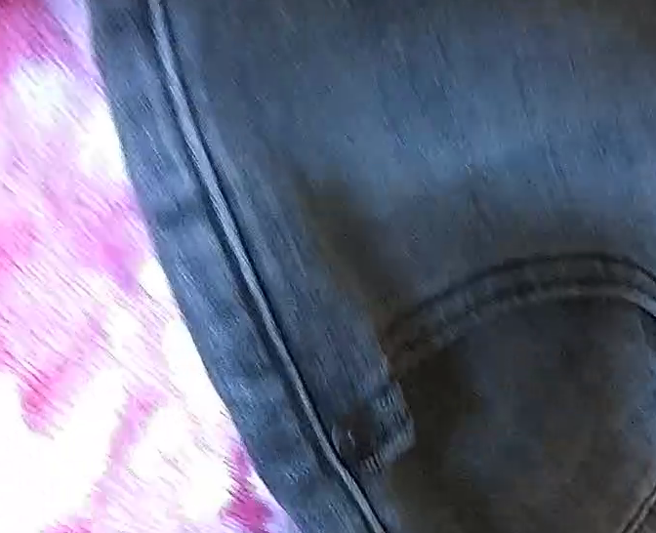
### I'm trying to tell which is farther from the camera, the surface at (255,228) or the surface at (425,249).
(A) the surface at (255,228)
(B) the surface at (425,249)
(B)

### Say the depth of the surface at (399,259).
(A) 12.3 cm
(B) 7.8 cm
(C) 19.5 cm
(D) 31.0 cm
(A)

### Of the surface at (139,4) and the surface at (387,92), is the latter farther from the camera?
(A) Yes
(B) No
(A)

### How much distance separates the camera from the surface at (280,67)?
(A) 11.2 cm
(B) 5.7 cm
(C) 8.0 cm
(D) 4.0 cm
(A)

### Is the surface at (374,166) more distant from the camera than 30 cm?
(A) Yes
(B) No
(B)

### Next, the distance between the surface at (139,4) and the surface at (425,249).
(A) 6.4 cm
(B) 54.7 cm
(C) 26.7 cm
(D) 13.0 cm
(A)

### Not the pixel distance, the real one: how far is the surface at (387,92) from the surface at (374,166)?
1.5 cm

